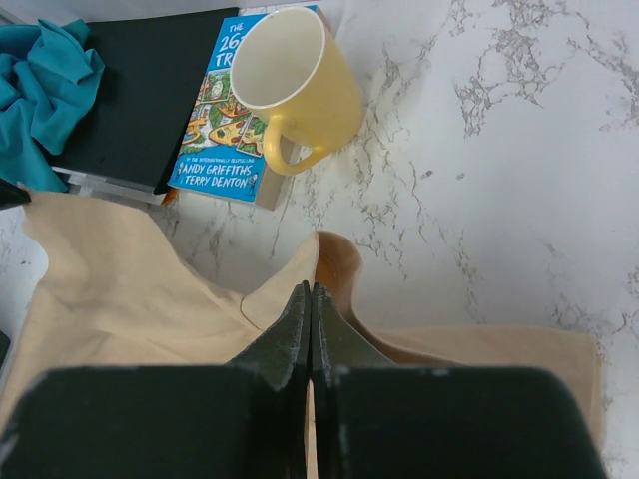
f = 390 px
How far into the scene is point (299, 307), counting from the camera? Give it in inches. Tell me briefly. About 4.7 in.
distance point (451, 138) and point (152, 285)
Give it in inches. Answer in a sentence. My estimate is 13.0 in.
From the camera, how far is point (280, 61)? Give it in inches. Tell me briefly. Around 12.3 in.
In this photo, does point (453, 307) lie less than 9 in from the point the shot was taken from? Return a boolean. False
For this photo, is point (152, 285) or point (441, 170) closer to the camera? Answer in a sentence. Point (441, 170) is the nearer one.
I need to know: is point (451, 138) nearer the camera than point (72, 61) is? Return a boolean. True
